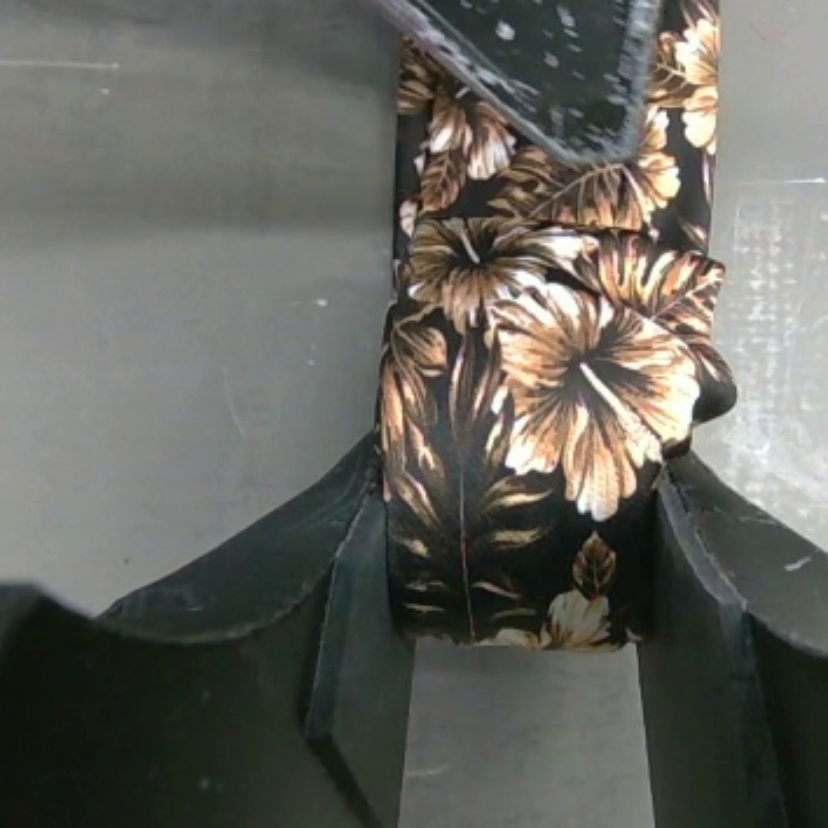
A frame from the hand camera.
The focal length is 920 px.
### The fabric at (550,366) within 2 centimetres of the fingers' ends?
No.

